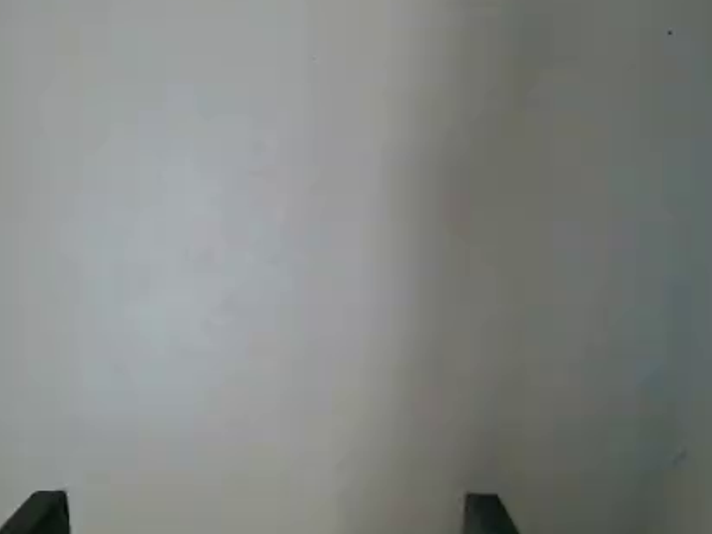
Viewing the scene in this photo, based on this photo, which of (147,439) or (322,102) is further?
(147,439)

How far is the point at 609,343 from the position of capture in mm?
643

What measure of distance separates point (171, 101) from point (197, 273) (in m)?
0.15

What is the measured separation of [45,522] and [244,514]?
0.58m

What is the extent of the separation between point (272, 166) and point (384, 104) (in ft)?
0.36

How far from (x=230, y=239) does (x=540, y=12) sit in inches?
12.90

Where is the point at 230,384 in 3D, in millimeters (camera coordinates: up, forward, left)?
(-112, 633, 120)

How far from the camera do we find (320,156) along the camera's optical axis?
593mm

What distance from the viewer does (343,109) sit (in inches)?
23.06

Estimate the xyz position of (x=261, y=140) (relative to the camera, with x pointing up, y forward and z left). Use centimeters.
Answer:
(11.1, 58.8, 8.3)

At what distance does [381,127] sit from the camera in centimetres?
59.1

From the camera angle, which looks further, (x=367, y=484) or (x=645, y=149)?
(x=367, y=484)

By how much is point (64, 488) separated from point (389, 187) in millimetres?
438

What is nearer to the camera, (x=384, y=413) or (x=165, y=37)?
(x=165, y=37)

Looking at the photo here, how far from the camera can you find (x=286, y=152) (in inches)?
23.26

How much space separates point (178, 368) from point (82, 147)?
22.1 cm

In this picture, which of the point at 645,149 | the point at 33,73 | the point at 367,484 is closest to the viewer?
the point at 33,73

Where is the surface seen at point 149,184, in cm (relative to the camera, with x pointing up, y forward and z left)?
(7.4, 59.0, 18.5)

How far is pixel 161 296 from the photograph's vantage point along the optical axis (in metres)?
0.61

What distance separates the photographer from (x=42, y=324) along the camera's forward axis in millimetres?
611

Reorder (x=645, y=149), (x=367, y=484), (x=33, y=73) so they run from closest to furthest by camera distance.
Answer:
(x=33, y=73) → (x=645, y=149) → (x=367, y=484)

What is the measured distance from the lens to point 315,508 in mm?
665

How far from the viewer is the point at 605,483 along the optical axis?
26.53 inches
